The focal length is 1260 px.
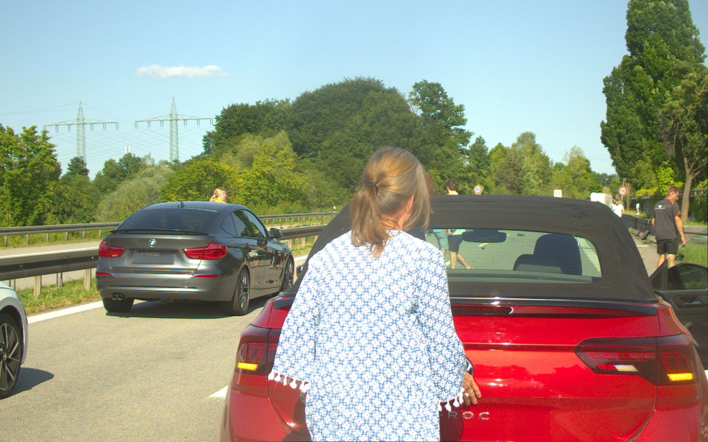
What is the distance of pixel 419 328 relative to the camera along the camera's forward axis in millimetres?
3637

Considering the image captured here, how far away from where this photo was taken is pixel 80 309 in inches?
657

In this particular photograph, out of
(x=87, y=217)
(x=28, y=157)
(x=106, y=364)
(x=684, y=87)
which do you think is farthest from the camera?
(x=28, y=157)

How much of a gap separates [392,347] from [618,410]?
0.87 metres

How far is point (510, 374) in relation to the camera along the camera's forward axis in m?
4.04

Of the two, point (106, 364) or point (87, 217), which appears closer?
point (106, 364)

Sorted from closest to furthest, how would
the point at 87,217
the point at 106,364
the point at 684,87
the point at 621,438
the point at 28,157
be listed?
the point at 621,438, the point at 106,364, the point at 684,87, the point at 87,217, the point at 28,157

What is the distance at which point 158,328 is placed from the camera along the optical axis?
14.5m

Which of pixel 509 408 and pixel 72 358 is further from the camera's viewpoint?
pixel 72 358

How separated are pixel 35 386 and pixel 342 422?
23.3 feet

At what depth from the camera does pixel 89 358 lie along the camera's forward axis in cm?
1188

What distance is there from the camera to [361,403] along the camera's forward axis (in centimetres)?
353

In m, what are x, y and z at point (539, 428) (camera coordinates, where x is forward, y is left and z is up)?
(4.03, -0.60, -0.67)

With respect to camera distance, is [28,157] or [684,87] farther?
[28,157]

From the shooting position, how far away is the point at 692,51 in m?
59.3

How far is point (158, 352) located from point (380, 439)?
9175 millimetres

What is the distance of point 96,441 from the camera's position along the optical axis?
25.8 feet

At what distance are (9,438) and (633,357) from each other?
16.7 ft

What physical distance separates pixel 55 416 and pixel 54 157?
6511 cm

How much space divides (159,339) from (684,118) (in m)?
40.0

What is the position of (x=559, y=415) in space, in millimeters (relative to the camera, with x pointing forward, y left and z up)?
(4035, -665, -631)

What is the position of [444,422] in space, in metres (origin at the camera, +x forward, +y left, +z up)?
(3.85, -0.28, -0.62)

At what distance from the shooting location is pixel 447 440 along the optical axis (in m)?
3.98
